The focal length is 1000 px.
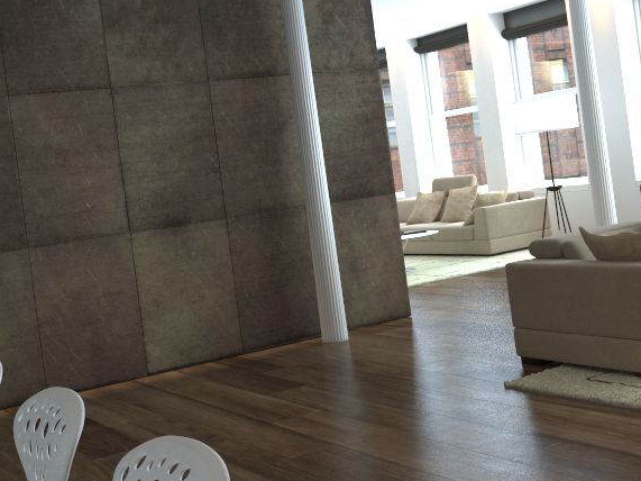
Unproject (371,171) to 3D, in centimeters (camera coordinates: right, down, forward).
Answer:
(40, -55, 789)

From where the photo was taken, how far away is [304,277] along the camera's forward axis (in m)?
7.56

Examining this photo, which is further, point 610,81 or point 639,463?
point 610,81

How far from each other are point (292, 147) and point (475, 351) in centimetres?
213

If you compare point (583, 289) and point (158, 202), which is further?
point (158, 202)

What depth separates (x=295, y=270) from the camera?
296 inches

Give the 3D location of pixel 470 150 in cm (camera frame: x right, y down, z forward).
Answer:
(213, -129, 1425)

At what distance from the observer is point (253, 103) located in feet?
24.0

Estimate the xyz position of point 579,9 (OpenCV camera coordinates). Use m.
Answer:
(2.26, -2.02, 8.76)

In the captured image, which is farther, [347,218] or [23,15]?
[347,218]

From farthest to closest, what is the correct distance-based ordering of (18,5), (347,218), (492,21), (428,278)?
(492,21) > (428,278) > (347,218) > (18,5)

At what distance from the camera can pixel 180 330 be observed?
7000 mm

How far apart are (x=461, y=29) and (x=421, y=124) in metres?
1.58

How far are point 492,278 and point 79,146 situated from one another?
4711 millimetres

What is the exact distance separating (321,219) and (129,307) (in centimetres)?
153

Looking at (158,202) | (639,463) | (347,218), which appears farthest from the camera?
(347,218)

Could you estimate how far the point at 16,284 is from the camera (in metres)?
6.38

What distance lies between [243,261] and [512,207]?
5292 millimetres

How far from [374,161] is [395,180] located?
795 centimetres

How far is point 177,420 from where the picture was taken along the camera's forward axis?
5.47 meters

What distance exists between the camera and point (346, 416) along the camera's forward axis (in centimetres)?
515

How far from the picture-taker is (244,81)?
7287 mm

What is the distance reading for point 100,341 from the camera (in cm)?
668
